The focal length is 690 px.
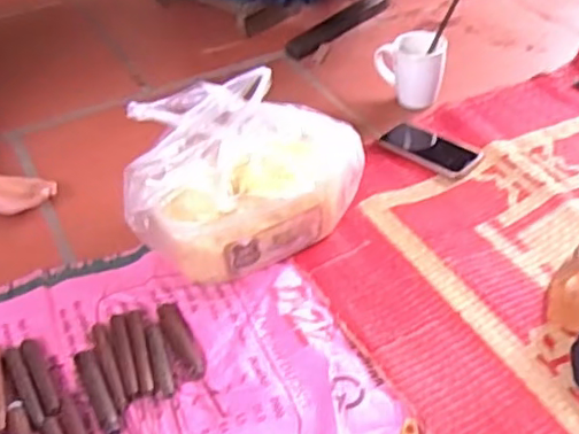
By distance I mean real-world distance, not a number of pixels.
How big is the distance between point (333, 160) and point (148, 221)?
0.24 m

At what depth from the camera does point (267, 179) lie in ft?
2.73

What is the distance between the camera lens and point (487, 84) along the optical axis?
119.5 cm

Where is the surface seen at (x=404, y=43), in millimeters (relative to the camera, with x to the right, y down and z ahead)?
(191, -287, 1149)

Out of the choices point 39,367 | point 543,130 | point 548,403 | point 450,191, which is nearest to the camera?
point 548,403

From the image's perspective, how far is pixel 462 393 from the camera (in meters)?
0.71

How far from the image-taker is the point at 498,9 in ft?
4.71

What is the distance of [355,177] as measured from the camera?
0.89m

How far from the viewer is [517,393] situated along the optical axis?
71.0 centimetres

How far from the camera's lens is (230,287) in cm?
85.1

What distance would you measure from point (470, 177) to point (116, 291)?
1.707 feet

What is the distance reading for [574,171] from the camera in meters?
0.99

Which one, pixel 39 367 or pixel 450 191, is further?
pixel 450 191

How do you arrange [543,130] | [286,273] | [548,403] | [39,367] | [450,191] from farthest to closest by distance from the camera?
[543,130] > [450,191] > [286,273] > [39,367] > [548,403]

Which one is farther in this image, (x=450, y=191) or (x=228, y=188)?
(x=450, y=191)

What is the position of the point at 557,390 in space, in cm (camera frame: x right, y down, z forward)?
(27.7, 18.0, 70.5)

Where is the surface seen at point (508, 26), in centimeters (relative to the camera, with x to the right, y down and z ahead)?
(43.2, -37.5, 137.2)

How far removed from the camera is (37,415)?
715 mm

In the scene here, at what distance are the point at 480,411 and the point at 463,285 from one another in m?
0.18

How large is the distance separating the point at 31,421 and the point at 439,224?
0.55 m

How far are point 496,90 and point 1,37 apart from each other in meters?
0.97

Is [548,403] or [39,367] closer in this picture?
[548,403]

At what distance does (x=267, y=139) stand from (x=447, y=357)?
0.35 m
